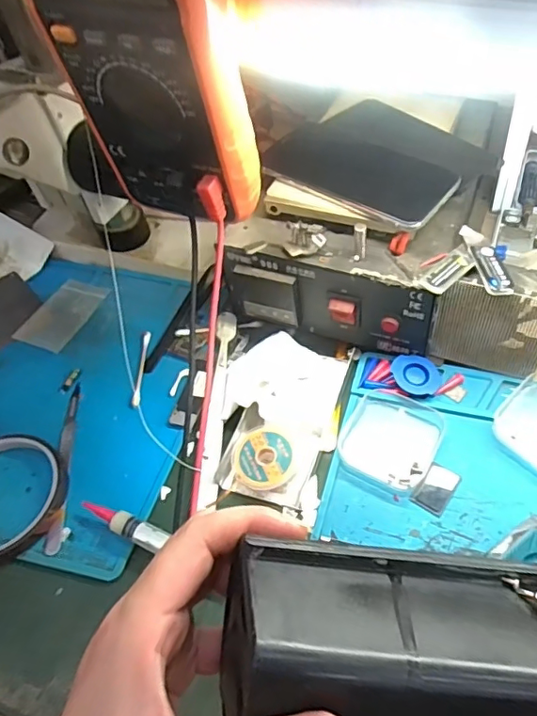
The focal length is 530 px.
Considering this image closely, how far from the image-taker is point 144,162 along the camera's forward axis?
314 mm

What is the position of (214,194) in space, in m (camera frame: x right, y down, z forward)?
(-0.028, -0.090, 0.295)

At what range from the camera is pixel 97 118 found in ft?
0.972

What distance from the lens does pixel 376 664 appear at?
0.525 feet

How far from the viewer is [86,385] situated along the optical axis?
17.16 inches

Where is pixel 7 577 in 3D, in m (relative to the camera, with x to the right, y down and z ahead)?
(-0.158, 0.136, 0.352)

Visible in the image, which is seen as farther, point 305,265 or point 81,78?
point 305,265

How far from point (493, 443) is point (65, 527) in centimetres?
29.0

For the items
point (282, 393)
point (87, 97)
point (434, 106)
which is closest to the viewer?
point (87, 97)

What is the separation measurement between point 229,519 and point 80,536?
185mm

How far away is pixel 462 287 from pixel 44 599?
32.4 cm

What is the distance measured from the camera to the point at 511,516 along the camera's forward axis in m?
0.320

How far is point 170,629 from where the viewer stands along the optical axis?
0.649 feet

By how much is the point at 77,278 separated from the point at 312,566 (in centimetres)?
39.5

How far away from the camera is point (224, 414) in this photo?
15.17 inches

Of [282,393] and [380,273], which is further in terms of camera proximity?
[282,393]

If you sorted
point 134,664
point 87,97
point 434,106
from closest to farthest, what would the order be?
point 134,664 → point 87,97 → point 434,106

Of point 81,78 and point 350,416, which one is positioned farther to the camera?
point 350,416

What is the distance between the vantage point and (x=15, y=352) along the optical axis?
18.47 inches

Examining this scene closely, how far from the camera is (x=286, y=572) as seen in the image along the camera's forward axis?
0.646 feet

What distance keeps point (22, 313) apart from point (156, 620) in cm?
37.1

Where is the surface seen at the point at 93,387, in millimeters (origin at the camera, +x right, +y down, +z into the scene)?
(-133, 23, 434)

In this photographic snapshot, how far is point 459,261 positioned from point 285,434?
0.551 ft
